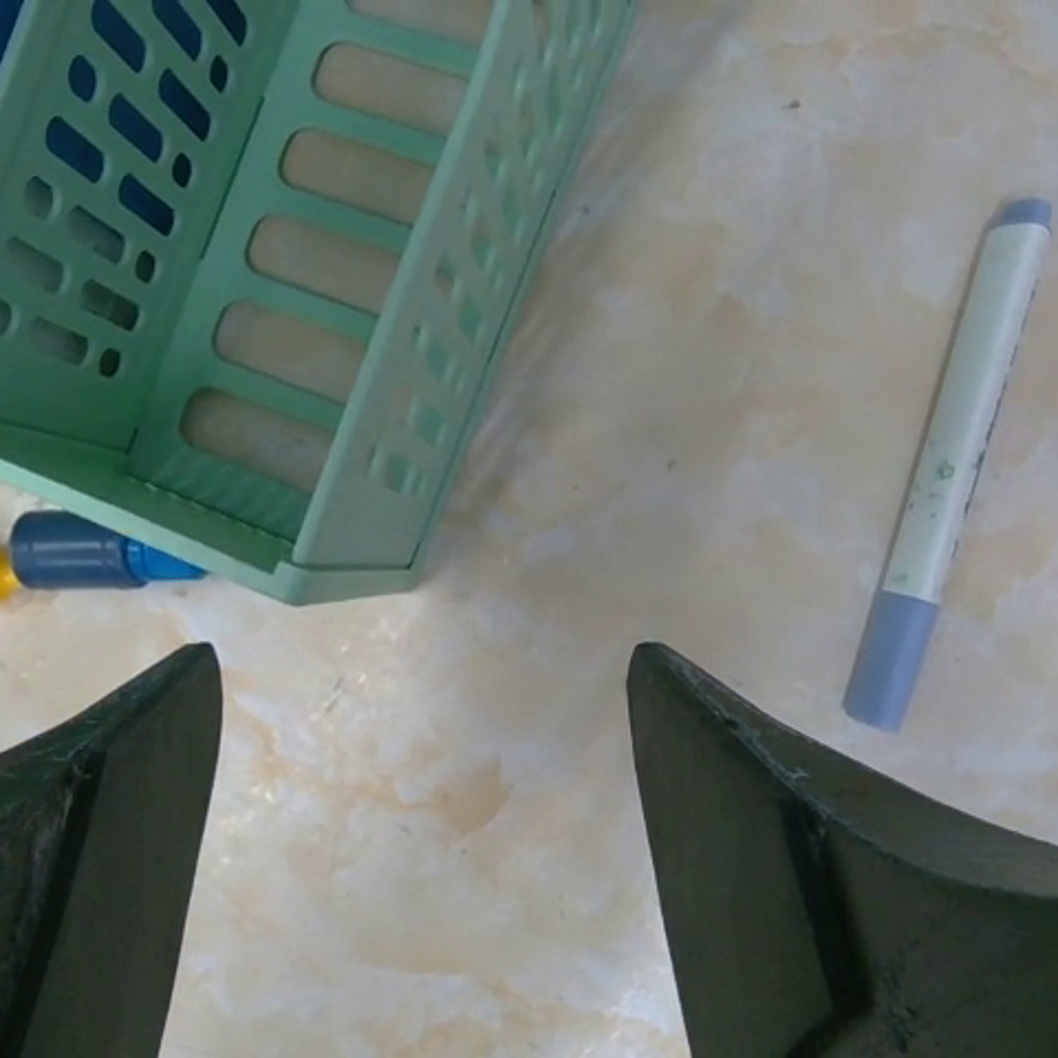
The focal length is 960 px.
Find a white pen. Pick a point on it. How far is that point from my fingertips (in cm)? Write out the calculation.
Where the fingertips would meet: at (425, 667), depth ≈ 14.9 cm
White pen: at (900, 622), depth ≈ 21.1 cm
Ahead = object depth - fingertip depth = 21.1 - 14.9 = 6.2 cm
Right of the fingertips ≈ 10.4 cm
Down from the fingertips ≈ -0.1 cm
Straight-line distance = sqrt(ahead^2 + right^2 + down^2) = sqrt(6.2^2 + 10.4^2 + (-0.1)^2) = 12.1 cm
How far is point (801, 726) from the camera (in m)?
0.223
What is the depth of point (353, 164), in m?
0.246
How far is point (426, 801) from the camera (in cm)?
23.7
